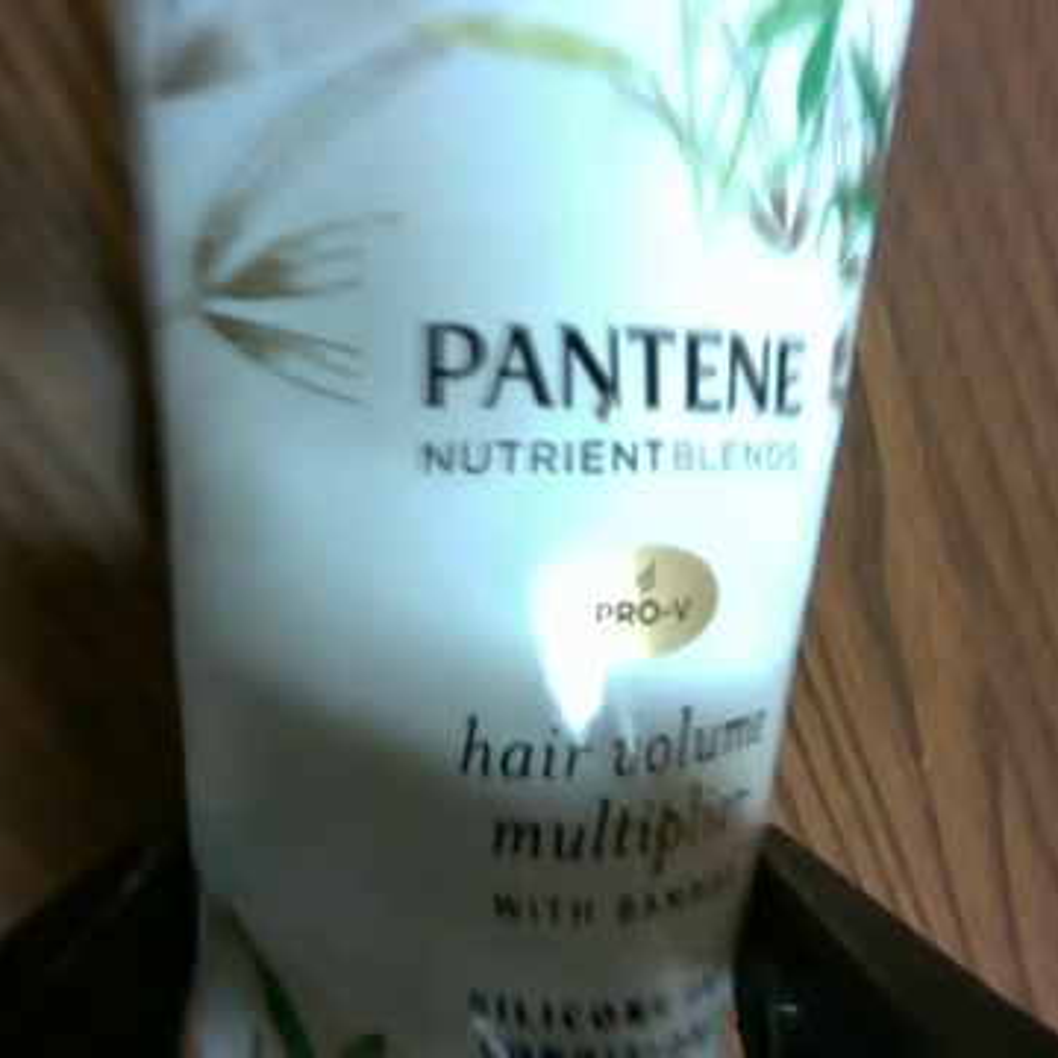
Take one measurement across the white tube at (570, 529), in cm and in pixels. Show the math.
Real size ≈ 5.1 cm
Endpoints: (174, 529), (818, 529)
Apparent size = 818 - 174 = 644 px
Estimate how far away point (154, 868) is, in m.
0.082
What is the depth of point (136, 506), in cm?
9.0
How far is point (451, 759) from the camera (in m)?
0.068
